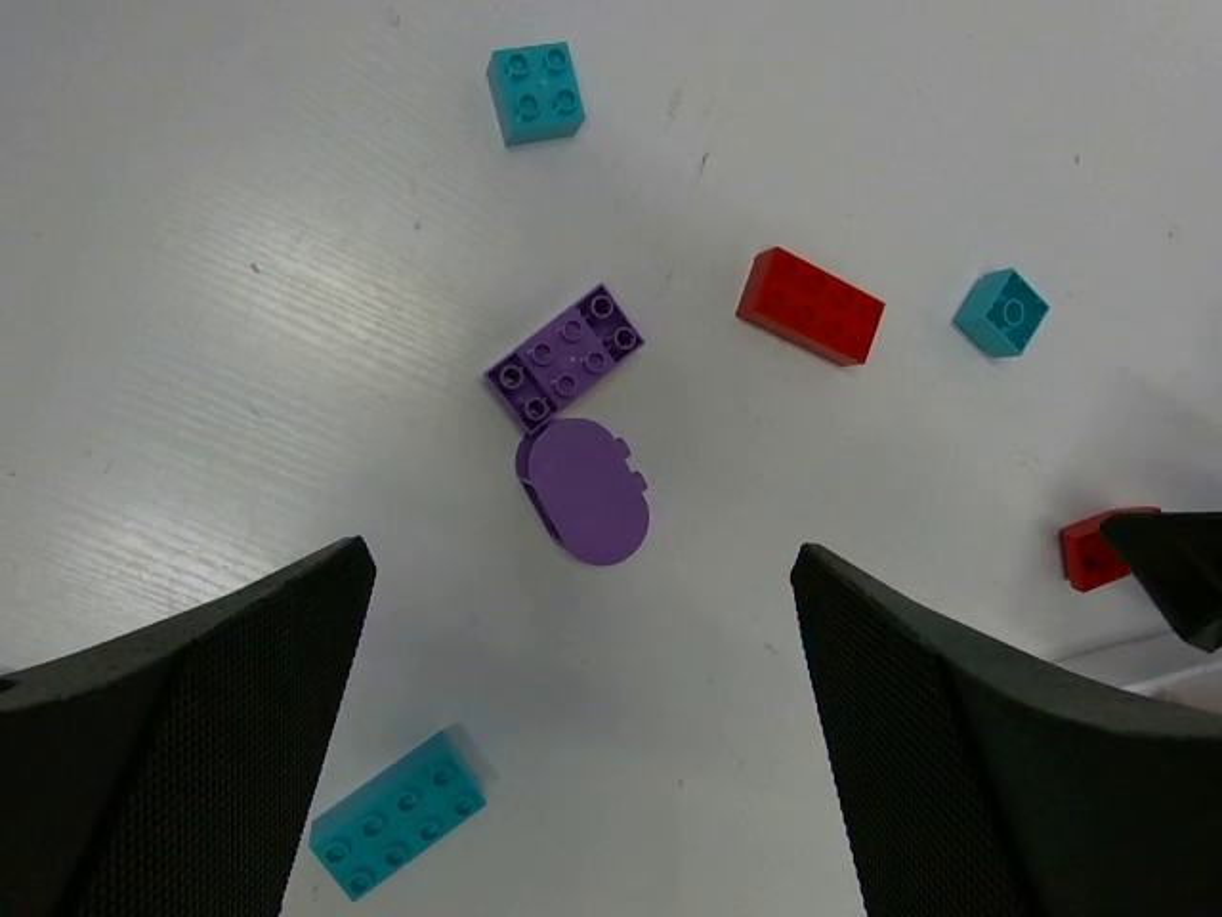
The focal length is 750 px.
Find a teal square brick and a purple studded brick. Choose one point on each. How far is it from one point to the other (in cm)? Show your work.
Teal square brick: at (537, 92), depth ≈ 29.6 cm
Purple studded brick: at (564, 356), depth ≈ 30.5 cm
Offset across the image ≈ 10.4 cm
Depth offset = 30.5 − 29.6 = 0.9 cm
Straight-line distance = √(offset across the image² + depth offset²) = √(10.4² + 0.9²) = 10.4 cm
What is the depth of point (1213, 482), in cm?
44.4
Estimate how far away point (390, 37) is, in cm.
29.5
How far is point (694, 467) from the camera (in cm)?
34.5
